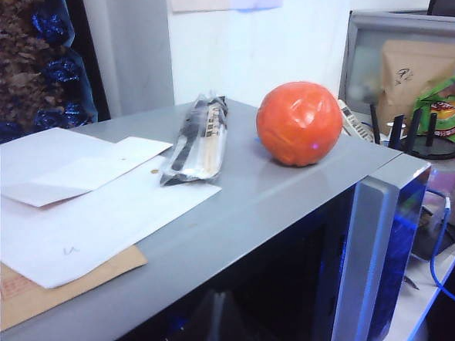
i need the depth for the brown envelope seen at <25, 298>
Give it in inches.
Answer: 7 in
How far apart sideways are the gripper tips and the brown envelope seen at <25, 298>, and in what direction, in inches?
Answer: 4 in left
What distance along the pointing axis separates the jaws from the plastic-wrapped packet seen at <197, 151>, in inches?
Answer: 9 in
